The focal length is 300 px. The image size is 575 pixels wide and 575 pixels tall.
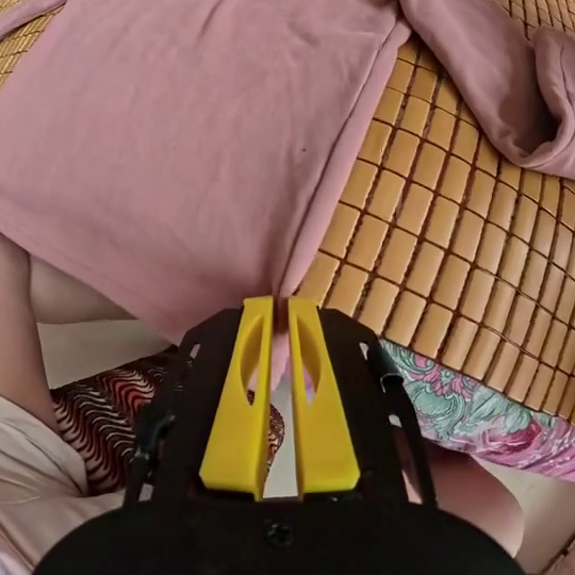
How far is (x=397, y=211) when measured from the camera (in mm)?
218

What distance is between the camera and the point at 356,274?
21.6 centimetres

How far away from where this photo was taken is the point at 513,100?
20.2 cm

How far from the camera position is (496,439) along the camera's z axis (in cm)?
21.4

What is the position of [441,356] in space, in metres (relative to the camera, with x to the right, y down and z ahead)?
(0.119, 0.052, 0.209)

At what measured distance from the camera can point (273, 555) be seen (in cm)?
3.9

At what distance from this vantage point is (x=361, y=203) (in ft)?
0.715

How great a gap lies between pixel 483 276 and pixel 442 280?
3.8cm

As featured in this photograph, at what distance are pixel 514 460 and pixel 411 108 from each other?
1.146 ft

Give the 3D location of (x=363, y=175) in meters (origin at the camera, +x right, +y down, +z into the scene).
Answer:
(0.059, -0.087, 0.219)

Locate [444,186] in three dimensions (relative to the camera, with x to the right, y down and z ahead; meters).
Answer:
(0.126, -0.081, 0.213)

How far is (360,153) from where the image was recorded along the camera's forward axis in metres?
0.220

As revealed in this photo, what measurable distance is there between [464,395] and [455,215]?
5.74 inches

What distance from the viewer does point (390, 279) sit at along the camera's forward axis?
214 millimetres

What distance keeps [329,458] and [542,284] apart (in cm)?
25.8

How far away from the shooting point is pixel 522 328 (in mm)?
203

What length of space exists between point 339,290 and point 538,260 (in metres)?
0.181

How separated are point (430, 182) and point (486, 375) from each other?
0.161 m
